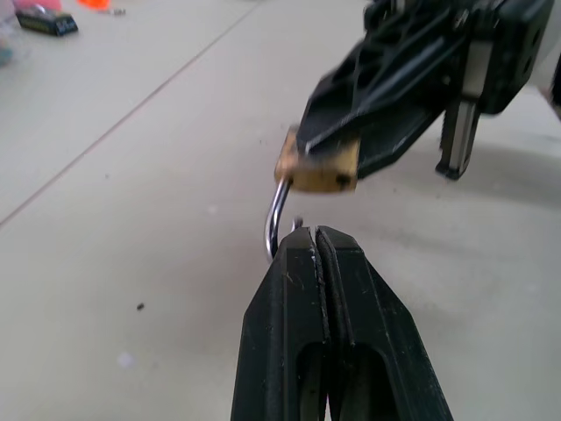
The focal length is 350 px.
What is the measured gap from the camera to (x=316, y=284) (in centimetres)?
6.8

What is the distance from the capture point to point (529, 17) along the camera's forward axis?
102 mm

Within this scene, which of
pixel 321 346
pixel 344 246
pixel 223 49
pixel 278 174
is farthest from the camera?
pixel 223 49

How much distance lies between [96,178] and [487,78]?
0.200m

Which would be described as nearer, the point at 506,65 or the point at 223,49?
the point at 506,65

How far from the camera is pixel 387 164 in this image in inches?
4.33

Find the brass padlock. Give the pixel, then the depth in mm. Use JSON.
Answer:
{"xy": [317, 167], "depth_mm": 93}

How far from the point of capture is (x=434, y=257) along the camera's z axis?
191 mm

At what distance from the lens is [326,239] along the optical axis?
0.084 m

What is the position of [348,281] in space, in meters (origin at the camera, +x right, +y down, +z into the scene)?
(0.013, 0.014, 0.068)

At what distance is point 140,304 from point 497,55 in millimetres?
167

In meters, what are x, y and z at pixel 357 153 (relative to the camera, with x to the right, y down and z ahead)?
(0.021, -0.017, 0.097)

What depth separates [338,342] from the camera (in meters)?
0.060

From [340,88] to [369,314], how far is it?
69 millimetres

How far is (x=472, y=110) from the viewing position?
0.129m

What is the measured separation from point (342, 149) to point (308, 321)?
52mm

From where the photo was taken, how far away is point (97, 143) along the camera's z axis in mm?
223

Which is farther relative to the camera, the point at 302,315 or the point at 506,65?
the point at 506,65
